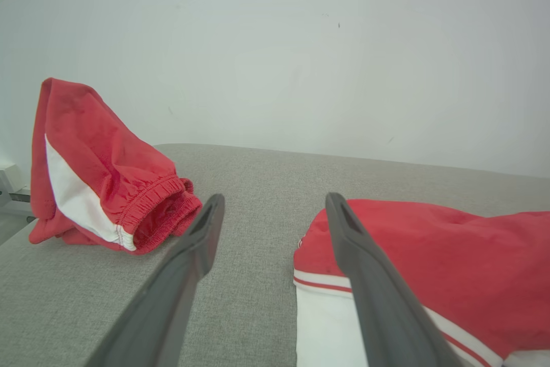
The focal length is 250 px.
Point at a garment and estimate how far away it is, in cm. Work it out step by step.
Position in the image: (112, 200)
Edges: (32, 159), (176, 175)
Size in pixels = √((176 - 32)² + (175 - 159)²) = 145 px
Physical size ≈ 13.8 cm
Depth = focal length · physical size / size in pixels = 250 · 13.8 / 145 = 23.8 cm
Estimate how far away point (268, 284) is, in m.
0.229
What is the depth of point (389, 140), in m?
0.658
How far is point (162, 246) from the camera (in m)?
0.259
